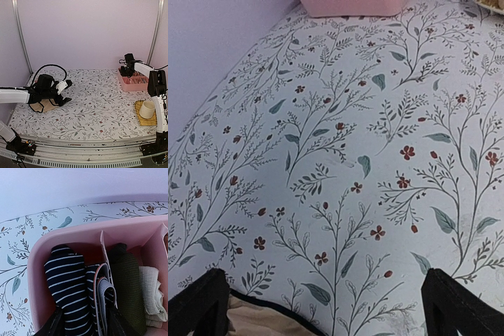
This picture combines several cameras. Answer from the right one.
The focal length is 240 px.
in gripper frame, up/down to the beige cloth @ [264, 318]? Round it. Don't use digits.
down by fourteen centimetres

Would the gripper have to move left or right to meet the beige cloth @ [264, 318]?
left

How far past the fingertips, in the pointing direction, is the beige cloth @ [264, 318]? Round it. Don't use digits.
five centimetres

